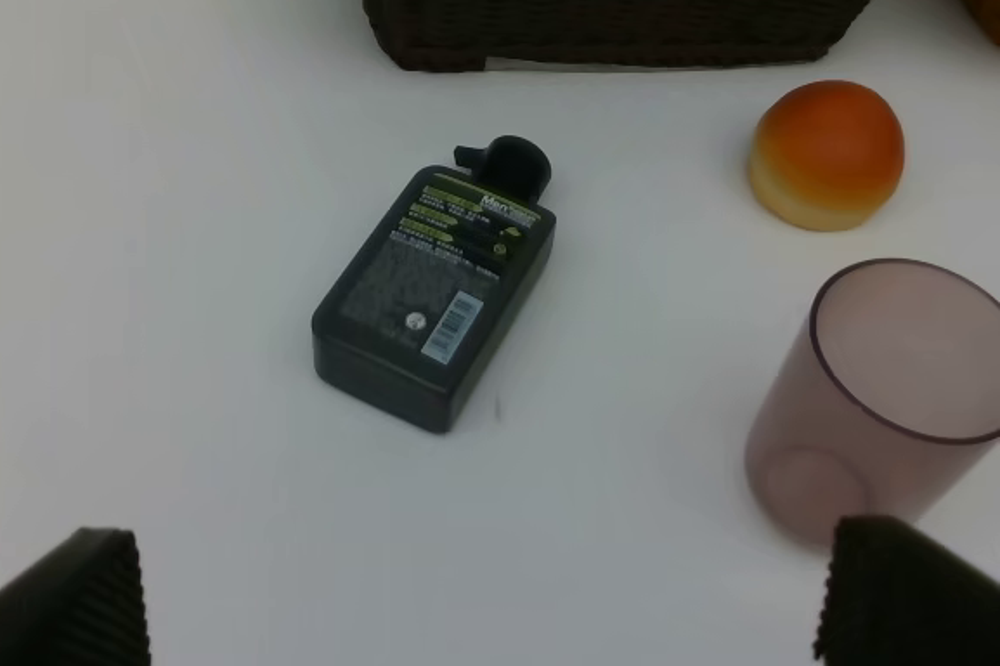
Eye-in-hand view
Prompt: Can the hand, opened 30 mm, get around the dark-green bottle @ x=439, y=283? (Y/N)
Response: N

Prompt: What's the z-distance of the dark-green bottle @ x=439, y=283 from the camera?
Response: The dark-green bottle @ x=439, y=283 lies at roughly 40.9 cm from the camera.

